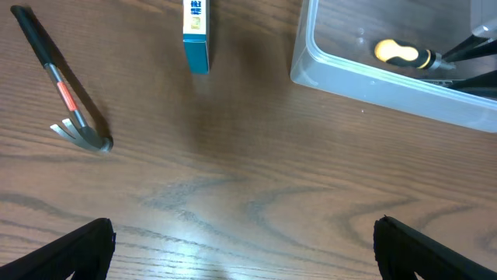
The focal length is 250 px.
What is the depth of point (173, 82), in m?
0.294
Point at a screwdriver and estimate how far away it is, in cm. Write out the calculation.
Location: (397, 53)
Edge pixels: (412, 67), (417, 48)
Apparent span = sqrt((417 - 412)^2 + (67 - 48)^2) = 20 px
Physical span: about 2.3 cm
Depth = focal length * physical span / apparent span = 250 * 2.3 / 20 = 28.8 cm
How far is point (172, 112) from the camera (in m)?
0.290
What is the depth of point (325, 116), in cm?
31.5
